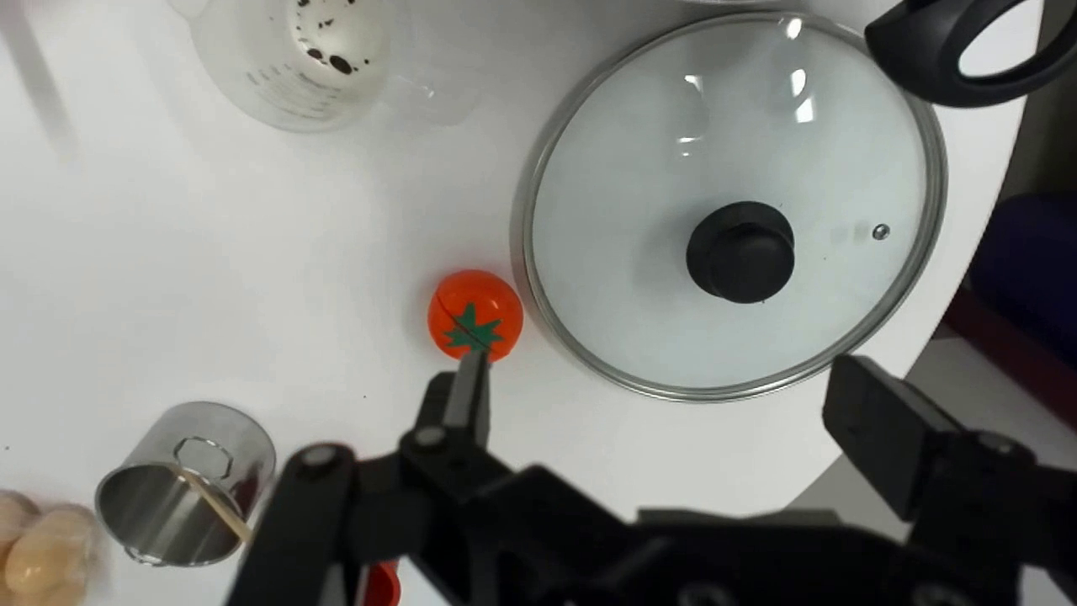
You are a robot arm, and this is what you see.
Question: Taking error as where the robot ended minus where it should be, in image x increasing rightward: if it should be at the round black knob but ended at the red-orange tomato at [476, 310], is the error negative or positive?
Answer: negative

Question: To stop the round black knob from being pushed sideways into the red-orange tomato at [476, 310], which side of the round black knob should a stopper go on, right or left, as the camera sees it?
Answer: left

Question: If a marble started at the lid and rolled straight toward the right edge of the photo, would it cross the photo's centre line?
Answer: no

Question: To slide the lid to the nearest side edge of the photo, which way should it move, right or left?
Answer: right

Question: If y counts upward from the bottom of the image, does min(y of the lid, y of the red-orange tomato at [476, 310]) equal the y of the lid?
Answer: no

